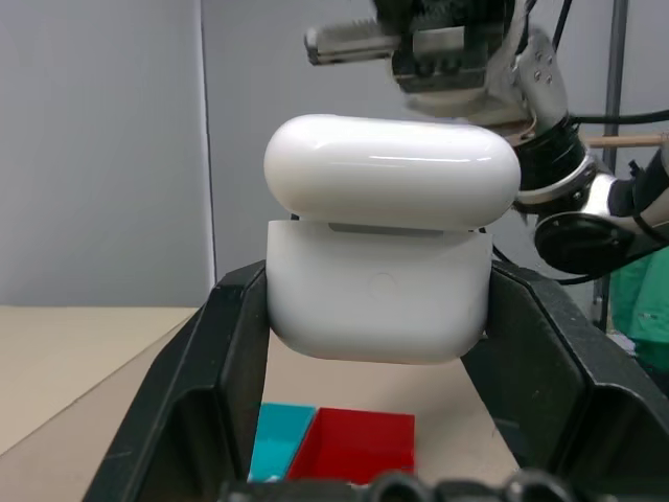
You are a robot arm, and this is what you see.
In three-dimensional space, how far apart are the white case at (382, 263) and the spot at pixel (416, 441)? 27.2 centimeters.
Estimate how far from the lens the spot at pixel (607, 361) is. 6.1 centimeters.
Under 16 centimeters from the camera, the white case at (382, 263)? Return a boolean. True
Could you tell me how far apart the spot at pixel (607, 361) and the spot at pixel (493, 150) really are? 4.1 centimeters.
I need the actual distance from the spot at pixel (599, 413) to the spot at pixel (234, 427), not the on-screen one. 5.5 centimeters.
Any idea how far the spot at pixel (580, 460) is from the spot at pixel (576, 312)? 2.4 centimeters.
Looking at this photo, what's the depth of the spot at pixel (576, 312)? 7.0 centimeters.
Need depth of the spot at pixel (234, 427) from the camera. 6.4 centimeters.
